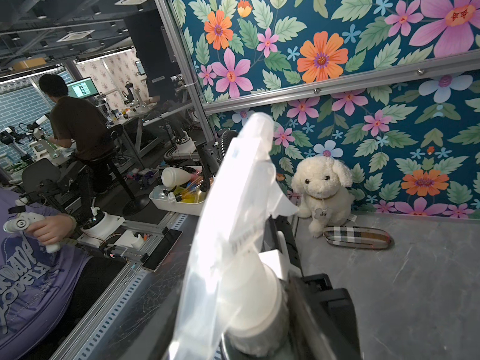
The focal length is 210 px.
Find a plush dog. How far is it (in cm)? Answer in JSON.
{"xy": [322, 178], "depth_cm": 55.9}
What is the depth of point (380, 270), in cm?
51.4
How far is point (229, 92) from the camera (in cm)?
65.0
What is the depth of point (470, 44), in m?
0.401
